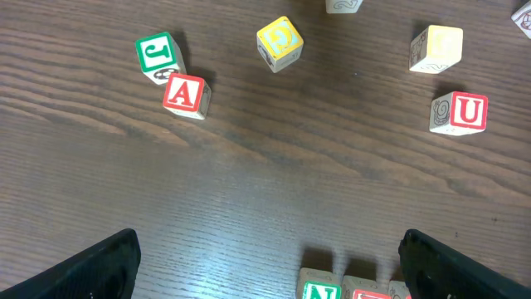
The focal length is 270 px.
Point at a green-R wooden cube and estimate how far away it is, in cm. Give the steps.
Pixel: (318, 283)
Edges: (298, 283), (338, 283)
Size in pixels = 338 - 298 = 40 px
True size ~ 3.3 cm
Distance = focal length * true size / size in pixels = 270 * 3.3 / 40 = 22.3 cm
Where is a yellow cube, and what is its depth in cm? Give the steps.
Pixel: (436, 54)
Edges: (434, 73), (438, 25)
Size in pixels = sqrt((438 - 434)**2 + (73 - 25)**2) = 48 px
True size ~ 4.0 cm
Distance = focal length * true size / size in pixels = 270 * 4.0 / 48 = 22.5 cm
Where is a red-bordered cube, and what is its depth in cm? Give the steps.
Pixel: (187, 95)
Edges: (166, 91), (209, 100)
Size in pixels = sqrt((209 - 166)**2 + (100 - 91)**2) = 44 px
True size ~ 3.6 cm
Distance = focal length * true size / size in pixels = 270 * 3.6 / 44 = 22.1 cm
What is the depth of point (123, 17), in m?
0.261
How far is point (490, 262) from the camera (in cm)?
24.1
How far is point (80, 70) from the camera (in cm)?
25.7
